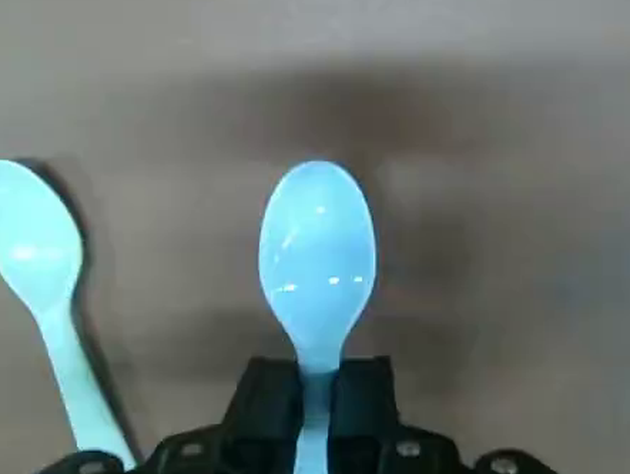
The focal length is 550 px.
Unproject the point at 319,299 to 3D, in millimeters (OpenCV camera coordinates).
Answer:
(1, 16, 143)

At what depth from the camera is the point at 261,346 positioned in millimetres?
205

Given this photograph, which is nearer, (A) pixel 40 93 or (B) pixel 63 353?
(A) pixel 40 93

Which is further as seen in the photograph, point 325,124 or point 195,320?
point 195,320

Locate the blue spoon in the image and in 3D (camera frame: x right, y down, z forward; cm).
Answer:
(317, 250), at (0.1, 0.3, 14.4)

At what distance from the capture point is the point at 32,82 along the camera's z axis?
187 mm

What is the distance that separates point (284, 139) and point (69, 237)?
83 millimetres

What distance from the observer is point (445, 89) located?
0.558ft

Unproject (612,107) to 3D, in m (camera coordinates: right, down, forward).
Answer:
(0.093, -0.041, 0.165)

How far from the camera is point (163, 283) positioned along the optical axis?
7.99 inches

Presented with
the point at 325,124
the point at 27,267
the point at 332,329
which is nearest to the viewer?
the point at 332,329

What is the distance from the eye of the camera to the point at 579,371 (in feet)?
0.632

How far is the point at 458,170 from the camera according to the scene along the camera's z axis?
0.177 metres

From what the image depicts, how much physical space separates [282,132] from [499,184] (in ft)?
0.240

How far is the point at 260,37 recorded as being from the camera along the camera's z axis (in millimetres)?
173

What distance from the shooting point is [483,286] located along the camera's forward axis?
0.616 ft

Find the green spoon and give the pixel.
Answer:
(37, 277)

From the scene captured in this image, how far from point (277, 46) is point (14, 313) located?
0.140 m

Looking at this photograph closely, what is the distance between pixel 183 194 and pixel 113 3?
2.54 inches
